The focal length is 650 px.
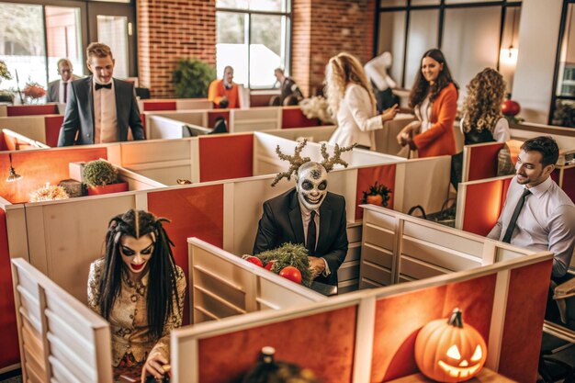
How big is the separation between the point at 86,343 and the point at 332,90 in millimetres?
3922

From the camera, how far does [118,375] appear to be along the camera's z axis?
2.74 m

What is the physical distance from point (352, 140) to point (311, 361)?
3763 mm

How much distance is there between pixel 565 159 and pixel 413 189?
1.51 m

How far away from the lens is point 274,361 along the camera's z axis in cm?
205

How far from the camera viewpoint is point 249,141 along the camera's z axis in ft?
19.4

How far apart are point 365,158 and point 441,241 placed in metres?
1.92

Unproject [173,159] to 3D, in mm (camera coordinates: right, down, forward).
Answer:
(-952, -268, 5395)

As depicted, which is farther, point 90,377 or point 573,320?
point 573,320

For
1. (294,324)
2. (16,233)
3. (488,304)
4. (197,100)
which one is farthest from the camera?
(197,100)

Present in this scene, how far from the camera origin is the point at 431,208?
5027mm

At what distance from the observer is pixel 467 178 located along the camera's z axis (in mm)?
5191

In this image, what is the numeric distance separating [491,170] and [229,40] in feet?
24.9

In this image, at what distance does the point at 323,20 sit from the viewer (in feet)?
40.8

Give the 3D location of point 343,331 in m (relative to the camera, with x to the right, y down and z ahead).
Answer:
(0.19, 0.48, 2.23)

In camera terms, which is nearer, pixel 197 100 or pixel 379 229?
pixel 379 229

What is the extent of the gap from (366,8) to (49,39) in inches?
241

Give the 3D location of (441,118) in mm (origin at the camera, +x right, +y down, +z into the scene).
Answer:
(1271, -607, 5355)

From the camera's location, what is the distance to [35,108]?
7.60 metres

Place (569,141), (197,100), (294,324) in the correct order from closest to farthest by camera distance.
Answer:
(294,324), (569,141), (197,100)

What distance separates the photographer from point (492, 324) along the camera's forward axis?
2.66 metres

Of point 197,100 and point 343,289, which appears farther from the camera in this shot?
point 197,100

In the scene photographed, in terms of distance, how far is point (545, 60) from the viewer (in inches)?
371
